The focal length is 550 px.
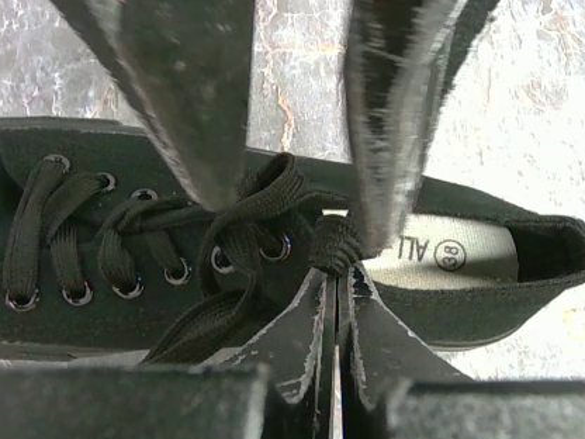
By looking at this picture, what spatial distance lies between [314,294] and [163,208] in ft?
0.271

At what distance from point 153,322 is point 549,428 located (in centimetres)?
16.3

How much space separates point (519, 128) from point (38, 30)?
225 mm

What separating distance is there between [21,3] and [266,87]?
11.7 centimetres

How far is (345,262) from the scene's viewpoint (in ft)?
0.419

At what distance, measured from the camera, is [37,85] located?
0.247 metres

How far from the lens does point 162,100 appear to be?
0.306ft

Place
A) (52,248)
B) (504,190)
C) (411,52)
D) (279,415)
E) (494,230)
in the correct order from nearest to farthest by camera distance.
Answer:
(279,415)
(411,52)
(52,248)
(494,230)
(504,190)

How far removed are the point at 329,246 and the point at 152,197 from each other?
91mm

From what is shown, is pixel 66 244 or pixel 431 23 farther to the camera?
pixel 66 244

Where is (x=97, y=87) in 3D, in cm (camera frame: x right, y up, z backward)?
(-8.5, 5.8, -24.8)

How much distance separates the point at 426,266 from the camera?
8.47 inches

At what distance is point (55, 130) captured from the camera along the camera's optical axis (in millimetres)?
205

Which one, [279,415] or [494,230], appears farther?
[494,230]

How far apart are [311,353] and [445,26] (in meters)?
0.052

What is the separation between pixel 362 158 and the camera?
0.084m

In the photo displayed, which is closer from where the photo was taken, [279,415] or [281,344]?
[279,415]

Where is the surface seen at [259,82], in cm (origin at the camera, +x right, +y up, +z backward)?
(-1.5, 6.3, -25.3)

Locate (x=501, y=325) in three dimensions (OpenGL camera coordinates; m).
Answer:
(0.072, -0.037, -0.185)

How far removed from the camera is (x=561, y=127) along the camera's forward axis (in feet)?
0.835

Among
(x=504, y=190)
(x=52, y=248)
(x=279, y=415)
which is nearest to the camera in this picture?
(x=279, y=415)

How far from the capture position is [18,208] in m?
0.184

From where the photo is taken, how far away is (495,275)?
21.2 centimetres
